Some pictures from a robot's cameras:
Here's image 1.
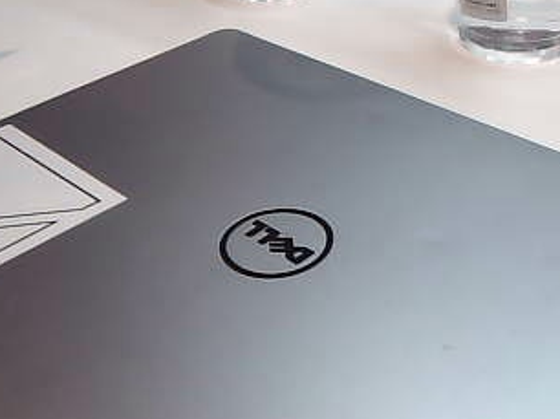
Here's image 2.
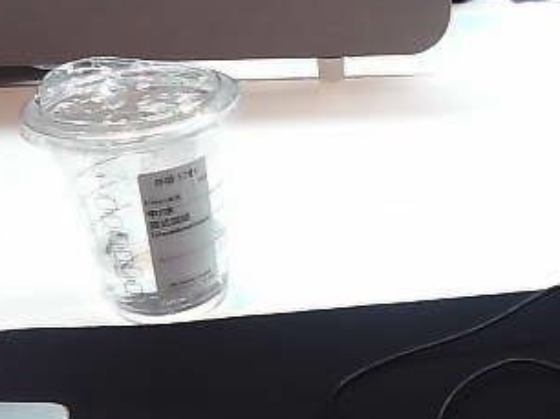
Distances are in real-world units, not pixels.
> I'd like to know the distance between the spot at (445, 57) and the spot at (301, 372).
Approx. 0.457m.
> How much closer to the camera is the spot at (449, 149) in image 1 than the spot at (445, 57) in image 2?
0.404m.
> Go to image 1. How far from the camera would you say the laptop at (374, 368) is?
Approx. 0.237m.
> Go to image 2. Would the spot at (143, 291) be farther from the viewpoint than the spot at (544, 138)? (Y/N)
N.
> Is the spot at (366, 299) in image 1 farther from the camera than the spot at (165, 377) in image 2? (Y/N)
N.
